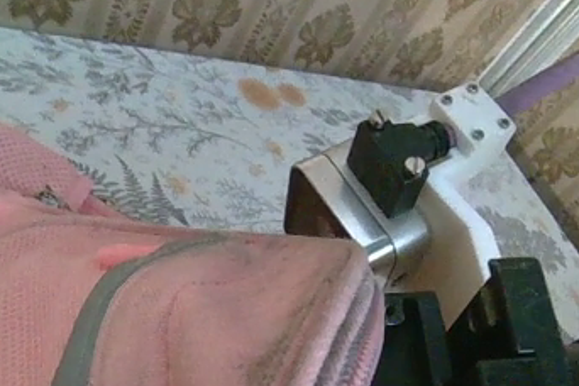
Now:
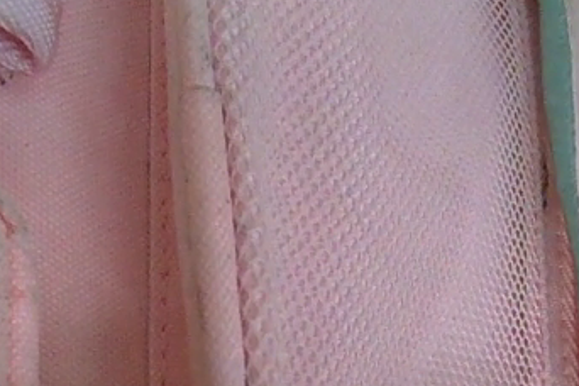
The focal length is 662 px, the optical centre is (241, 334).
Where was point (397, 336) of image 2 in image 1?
out of view
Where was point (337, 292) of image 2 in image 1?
out of view
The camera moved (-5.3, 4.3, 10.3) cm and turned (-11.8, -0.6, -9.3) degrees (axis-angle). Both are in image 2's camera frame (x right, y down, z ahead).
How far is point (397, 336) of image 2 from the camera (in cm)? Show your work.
Match in image 1: out of view, so can't triangulate
Estimated depth ≈ 9.9 cm
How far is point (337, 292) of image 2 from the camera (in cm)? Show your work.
Match in image 1: out of view, so can't triangulate
Estimated depth ≈ 9.1 cm
